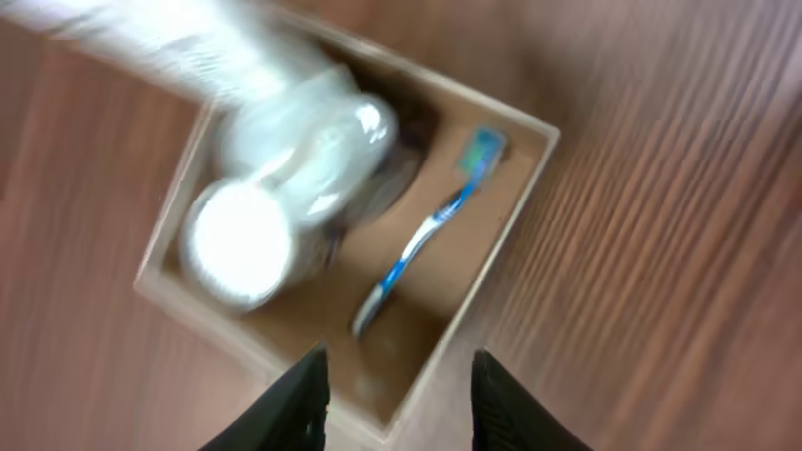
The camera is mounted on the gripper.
Question: Which way to the blue-and-white toothbrush located at x=485, y=148 from the tool tip, left or right?
Answer: Right

Question: Advance the TCP 5 inches along its approach direction: would it remain short of the box located at x=382, y=365? Yes or no?
Answer: Yes

Question: How far ahead of the fingertips is the blue-and-white toothbrush located at x=485, y=148, measured along the gripper's pointing direction?
Answer: 8 inches

Question: Whether the box located at x=382, y=365 is to the gripper's right. Yes or no?
Answer: No

